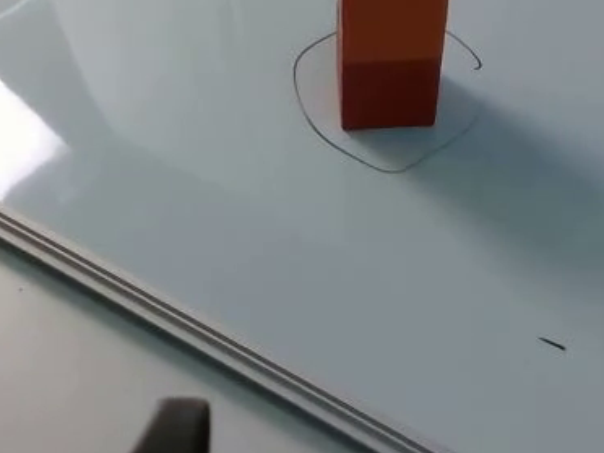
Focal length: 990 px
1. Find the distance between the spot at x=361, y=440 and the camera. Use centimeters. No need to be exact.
41 centimeters
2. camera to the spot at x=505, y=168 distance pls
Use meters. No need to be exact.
0.51 meters
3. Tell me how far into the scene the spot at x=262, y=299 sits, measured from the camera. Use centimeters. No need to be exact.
46 centimeters
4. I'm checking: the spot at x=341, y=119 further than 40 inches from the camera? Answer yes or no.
no
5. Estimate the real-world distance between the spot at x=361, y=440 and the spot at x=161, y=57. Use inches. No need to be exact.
10 inches
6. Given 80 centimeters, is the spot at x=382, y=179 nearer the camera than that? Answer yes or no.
yes
